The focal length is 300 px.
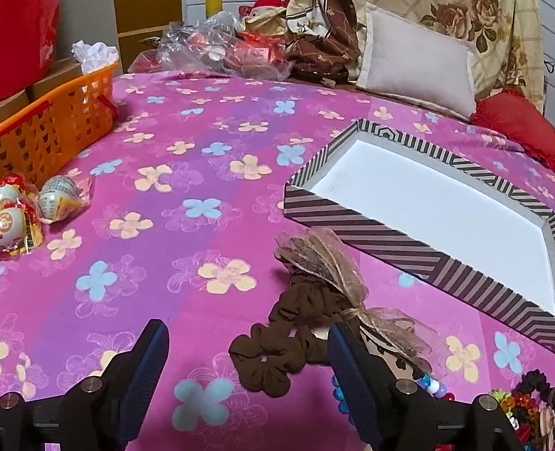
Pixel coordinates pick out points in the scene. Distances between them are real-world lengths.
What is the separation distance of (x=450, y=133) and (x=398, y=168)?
23.1 centimetres

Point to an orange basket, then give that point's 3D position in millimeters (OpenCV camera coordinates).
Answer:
(31,140), at (-298, -116, 271)

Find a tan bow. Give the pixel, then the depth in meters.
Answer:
(391, 329), 0.163 meters

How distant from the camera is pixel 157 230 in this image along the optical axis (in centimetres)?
26.3

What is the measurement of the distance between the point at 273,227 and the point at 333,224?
5.5cm

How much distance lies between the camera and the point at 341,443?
0.455ft

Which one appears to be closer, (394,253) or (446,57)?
(394,253)

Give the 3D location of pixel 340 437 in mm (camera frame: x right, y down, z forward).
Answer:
(40, 121, 141)

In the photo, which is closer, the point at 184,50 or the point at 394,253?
the point at 394,253

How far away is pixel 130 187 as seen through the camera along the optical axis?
308mm

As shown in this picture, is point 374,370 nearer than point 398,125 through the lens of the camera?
Yes

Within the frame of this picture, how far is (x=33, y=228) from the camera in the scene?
24.0cm

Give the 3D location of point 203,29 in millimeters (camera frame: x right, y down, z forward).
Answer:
(-217, -641, 806)

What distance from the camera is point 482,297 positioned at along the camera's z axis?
20.5cm

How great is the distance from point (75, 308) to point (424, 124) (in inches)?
24.47

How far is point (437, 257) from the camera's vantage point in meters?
0.214

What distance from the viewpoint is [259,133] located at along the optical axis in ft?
1.417

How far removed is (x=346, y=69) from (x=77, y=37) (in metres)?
1.301

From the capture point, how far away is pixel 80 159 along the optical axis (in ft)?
1.220
